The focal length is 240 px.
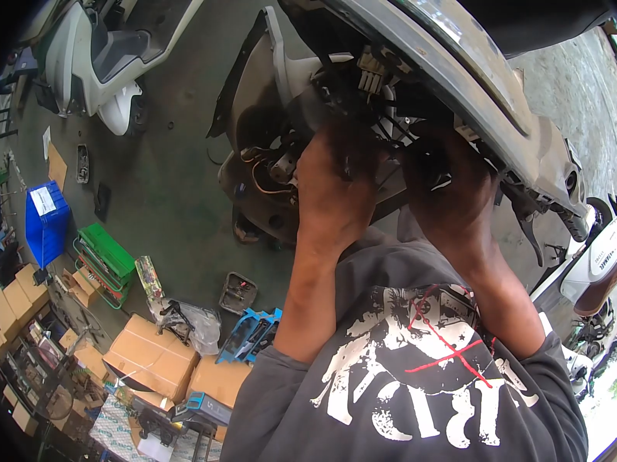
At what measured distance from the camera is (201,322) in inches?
50.42

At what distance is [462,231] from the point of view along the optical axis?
0.168 m

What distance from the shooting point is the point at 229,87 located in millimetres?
373

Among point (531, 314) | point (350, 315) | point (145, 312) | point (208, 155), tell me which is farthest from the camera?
point (145, 312)

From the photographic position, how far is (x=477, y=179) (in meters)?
0.143

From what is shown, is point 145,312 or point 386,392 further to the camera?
point 145,312

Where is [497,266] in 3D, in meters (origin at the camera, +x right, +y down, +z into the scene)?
(0.188, 0.034, 0.181)

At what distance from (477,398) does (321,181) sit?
0.833 ft

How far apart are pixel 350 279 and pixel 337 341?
141mm

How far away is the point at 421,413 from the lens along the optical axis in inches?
5.88

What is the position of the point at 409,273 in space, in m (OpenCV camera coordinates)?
(0.168, 0.070, 0.368)

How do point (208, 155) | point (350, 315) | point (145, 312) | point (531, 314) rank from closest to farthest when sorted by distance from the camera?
point (531, 314)
point (350, 315)
point (208, 155)
point (145, 312)

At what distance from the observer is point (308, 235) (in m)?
0.221

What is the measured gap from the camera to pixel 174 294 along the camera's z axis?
1.403m

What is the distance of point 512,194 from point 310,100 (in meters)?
0.241

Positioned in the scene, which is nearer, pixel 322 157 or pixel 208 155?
pixel 322 157

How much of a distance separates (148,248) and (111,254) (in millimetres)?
326

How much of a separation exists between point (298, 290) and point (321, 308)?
42mm

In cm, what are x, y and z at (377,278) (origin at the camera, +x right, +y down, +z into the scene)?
(11.6, 8.1, 38.7)

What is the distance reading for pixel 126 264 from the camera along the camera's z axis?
1.251m

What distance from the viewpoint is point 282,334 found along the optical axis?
301mm

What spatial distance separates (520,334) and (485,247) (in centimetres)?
15.0
